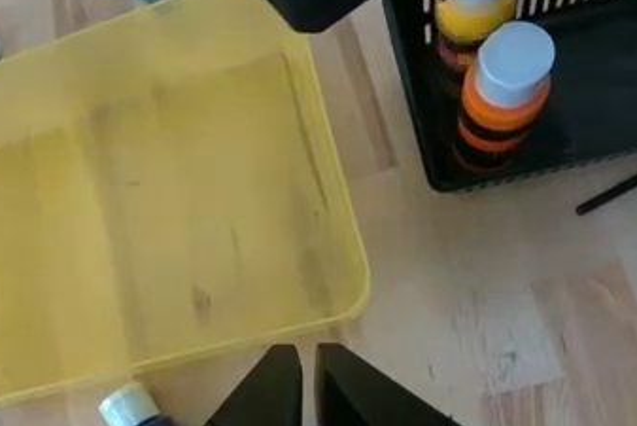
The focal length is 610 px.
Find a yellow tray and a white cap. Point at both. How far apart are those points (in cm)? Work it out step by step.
Yellow tray: pixel (121, 231), depth ≈ 37.2 cm
White cap: pixel (516, 55), depth ≈ 23.1 cm
Difference across the image ≈ 18.9 cm
Depth difference = 37.2 - 23.1 = 14.1 cm
Straight-line distance = sqrt(difference across the image^2 + depth difference^2) = sqrt(18.9^2 + 14.1^2) = 23.6 cm
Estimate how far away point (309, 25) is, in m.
0.170
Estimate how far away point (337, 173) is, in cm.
33.8
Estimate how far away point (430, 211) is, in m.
0.328
